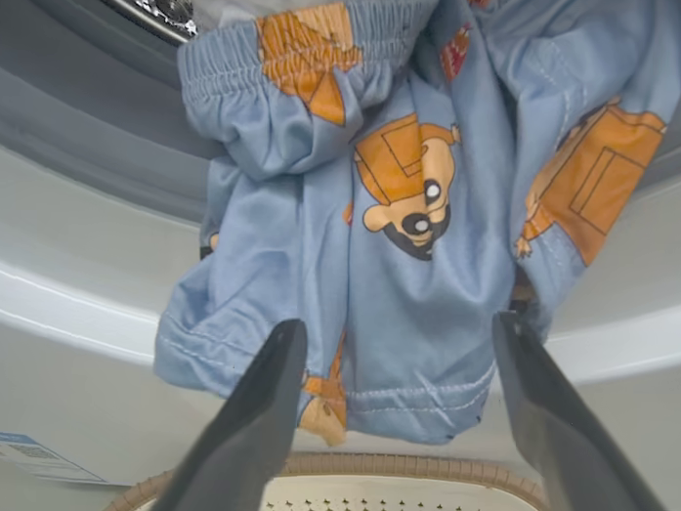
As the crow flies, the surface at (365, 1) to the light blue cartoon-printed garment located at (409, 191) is 2.3 inches.
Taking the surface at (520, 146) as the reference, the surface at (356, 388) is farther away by 1.2 inches.
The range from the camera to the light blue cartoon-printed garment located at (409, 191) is 6.0 inches.
